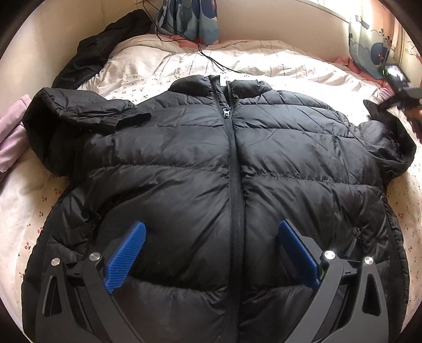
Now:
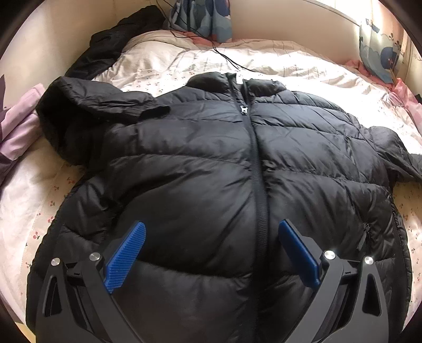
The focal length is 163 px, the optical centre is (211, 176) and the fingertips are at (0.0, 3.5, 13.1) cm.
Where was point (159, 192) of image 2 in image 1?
[133, 203]
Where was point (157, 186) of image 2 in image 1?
[131, 197]
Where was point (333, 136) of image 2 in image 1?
[320, 136]
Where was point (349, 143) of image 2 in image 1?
[337, 142]
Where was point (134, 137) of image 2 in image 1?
[111, 147]
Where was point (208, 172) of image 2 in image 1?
[180, 182]
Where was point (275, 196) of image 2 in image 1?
[253, 205]
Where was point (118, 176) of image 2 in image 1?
[96, 187]
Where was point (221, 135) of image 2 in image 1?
[198, 141]
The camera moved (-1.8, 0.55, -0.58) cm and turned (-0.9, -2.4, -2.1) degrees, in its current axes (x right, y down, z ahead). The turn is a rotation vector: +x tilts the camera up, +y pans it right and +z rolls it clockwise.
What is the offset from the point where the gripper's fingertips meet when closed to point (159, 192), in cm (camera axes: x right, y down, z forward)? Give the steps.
In image 1: (133, 203)
Lens distortion: too large to triangulate
Estimated depth ≈ 13.9 cm
Right of the camera ≈ -4.6 cm
Down from the camera ≈ 1.4 cm
From the fingertips = (right, down, depth) − fingertips = (-4.6, 1.4, 13.9) − (0.0, 3.5, 13.1) = (-4.6, -2.1, 0.8) cm
Between the fingers? maybe
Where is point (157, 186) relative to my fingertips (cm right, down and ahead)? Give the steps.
In image 1: (131, 197)
Lens distortion: too large to triangulate
Estimated depth ≈ 14.3 cm
Right of the camera ≈ -4.9 cm
Down from the camera ≈ 0.8 cm
From the fingertips = (right, down, depth) − fingertips = (-4.9, 0.8, 14.3) − (0.0, 3.5, 13.1) = (-4.9, -2.7, 1.2) cm
Between the fingers? no
